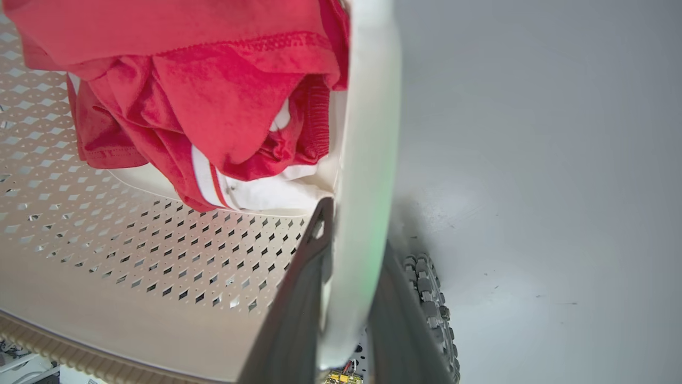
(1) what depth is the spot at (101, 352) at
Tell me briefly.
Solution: Close to 142 mm.
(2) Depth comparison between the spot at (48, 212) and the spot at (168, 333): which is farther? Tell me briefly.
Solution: It would be the spot at (48, 212).
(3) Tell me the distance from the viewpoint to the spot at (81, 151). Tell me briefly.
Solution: 238 mm from the camera.
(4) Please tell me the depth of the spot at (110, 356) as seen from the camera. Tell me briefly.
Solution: 141 mm, roughly.
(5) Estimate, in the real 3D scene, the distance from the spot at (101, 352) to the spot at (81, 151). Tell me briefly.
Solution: About 193 mm apart.
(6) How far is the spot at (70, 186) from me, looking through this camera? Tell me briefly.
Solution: I'd say 227 mm.
